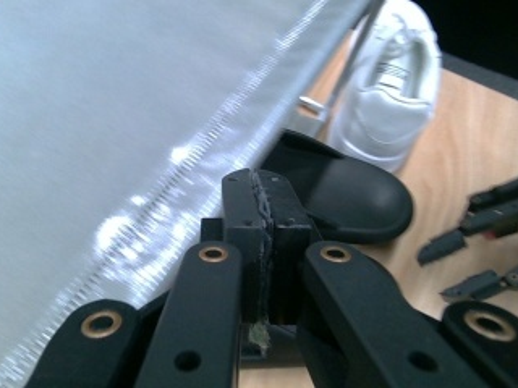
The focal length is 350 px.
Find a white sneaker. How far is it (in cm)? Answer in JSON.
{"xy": [387, 101], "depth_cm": 30.0}
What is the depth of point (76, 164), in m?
0.150
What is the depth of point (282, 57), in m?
0.180
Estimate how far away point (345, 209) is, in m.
0.313
